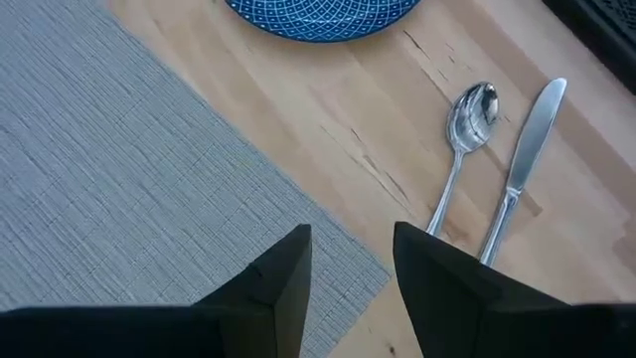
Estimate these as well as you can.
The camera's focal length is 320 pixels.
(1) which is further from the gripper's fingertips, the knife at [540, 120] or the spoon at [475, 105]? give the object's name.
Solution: knife
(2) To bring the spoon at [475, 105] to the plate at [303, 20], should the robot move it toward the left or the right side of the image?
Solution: left
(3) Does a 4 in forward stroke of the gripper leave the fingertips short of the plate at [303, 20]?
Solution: Yes.
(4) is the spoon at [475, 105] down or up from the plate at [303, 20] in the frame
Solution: down
